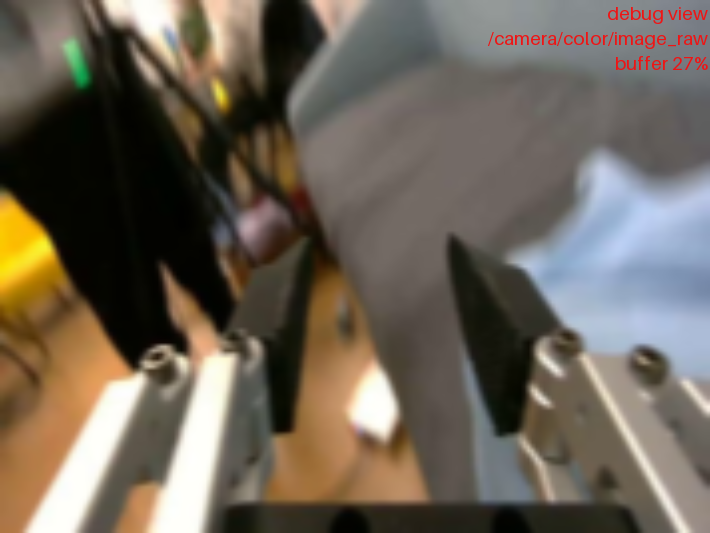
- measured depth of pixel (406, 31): 129 cm.
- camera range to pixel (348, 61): 134 cm.
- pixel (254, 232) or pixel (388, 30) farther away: Pixel (254, 232).
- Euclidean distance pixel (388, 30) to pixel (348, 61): 17 cm.
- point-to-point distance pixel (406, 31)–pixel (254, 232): 83 cm.
